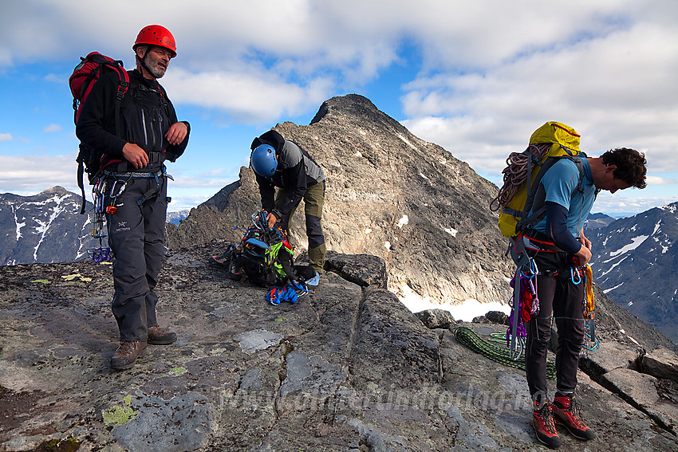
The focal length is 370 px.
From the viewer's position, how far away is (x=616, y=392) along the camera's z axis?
14.9 ft

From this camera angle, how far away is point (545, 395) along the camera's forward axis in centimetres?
344

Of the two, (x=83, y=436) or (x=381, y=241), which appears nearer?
(x=83, y=436)

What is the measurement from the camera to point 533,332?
345 centimetres

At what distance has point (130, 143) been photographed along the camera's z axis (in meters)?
3.71

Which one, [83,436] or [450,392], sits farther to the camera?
[450,392]

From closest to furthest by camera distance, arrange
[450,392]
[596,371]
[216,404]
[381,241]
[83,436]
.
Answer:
[83,436] < [216,404] < [450,392] < [596,371] < [381,241]

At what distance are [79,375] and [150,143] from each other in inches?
92.3

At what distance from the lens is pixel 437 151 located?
66375 millimetres

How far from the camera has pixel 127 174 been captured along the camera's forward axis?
3.78 metres

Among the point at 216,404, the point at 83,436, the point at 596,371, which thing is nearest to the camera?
the point at 83,436

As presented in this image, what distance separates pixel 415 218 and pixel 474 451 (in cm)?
4664

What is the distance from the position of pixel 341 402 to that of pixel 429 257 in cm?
4441

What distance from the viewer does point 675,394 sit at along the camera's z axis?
446cm

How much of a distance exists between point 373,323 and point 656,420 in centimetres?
322

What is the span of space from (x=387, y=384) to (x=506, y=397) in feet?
4.28

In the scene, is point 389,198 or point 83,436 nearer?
point 83,436

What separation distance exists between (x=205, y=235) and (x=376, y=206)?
2322 centimetres

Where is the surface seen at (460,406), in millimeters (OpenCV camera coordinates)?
(1238, 1843, 3789)

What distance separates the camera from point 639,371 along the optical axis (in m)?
5.14

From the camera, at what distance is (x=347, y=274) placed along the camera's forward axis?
25.6 feet

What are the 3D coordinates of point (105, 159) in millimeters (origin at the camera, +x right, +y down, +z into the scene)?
(-2368, -680, 3777)

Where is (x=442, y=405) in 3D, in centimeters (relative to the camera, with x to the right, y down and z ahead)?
(105, 183, 379)
